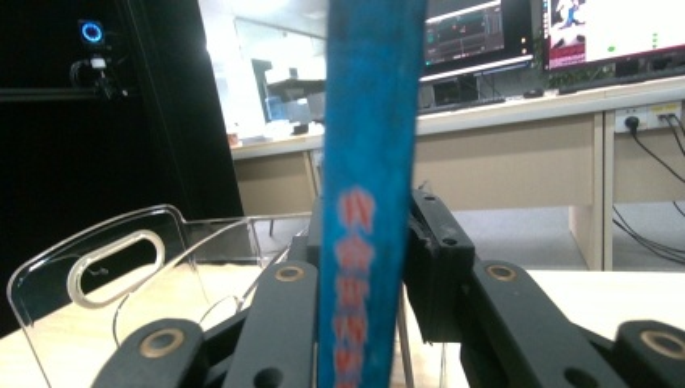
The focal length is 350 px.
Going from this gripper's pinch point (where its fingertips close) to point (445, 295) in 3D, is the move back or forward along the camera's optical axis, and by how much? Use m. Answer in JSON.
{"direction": "back", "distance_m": 0.036}

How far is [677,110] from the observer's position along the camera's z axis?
3.619 feet

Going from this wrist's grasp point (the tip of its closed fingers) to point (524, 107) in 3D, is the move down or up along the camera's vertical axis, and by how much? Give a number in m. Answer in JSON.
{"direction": "up", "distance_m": 0.317}

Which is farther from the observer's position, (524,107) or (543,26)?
(543,26)

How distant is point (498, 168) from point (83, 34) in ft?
5.153

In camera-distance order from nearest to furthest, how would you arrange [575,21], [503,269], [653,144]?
1. [503,269]
2. [653,144]
3. [575,21]

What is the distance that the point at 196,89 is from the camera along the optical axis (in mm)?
1377

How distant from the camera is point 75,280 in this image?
0.236 meters

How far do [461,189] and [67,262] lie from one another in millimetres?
1362

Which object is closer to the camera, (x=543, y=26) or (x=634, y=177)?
(x=634, y=177)

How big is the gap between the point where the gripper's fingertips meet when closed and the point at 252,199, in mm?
1739

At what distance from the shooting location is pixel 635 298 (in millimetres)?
304

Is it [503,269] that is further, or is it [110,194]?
[110,194]

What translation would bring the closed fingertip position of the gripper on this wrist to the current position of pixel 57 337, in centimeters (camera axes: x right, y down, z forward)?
(-19.4, 8.7, 11.4)

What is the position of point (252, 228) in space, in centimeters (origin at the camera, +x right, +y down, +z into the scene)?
(-7.4, 2.9, 29.1)

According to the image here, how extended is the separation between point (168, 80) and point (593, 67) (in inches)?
67.80

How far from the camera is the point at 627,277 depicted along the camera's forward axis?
1.096 ft

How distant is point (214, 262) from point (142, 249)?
0.187 ft

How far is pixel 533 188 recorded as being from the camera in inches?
52.27

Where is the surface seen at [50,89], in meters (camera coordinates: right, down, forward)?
(-0.967, -0.345, 1.158)

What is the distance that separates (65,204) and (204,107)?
586 mm

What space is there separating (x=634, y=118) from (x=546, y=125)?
0.248 m

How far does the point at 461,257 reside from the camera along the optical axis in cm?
7.4

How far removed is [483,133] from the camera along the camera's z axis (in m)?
1.339

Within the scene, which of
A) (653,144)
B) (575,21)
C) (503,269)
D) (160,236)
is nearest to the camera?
(503,269)

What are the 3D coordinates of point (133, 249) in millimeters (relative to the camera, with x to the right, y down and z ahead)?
(-167, 45, 280)

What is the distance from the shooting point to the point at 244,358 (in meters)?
0.051
